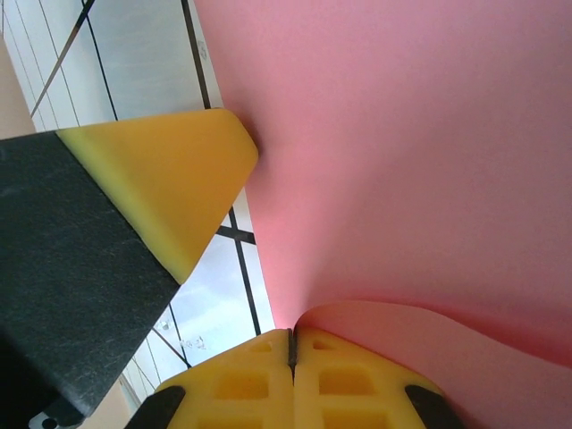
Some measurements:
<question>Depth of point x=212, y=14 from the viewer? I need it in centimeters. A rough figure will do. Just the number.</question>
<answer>9</answer>
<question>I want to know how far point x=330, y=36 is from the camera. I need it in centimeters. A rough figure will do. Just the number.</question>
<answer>6</answer>
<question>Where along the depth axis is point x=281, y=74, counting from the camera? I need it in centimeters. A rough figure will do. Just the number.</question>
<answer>8</answer>
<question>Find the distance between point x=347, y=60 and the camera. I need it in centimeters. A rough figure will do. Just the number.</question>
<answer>6</answer>
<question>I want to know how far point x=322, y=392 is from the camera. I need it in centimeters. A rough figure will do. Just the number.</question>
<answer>7</answer>
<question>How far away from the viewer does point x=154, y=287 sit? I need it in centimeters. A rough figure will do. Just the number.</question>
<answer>7</answer>
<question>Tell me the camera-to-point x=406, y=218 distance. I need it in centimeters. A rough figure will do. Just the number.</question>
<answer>6</answer>
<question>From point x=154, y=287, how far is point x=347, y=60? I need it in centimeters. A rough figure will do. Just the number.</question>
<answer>6</answer>
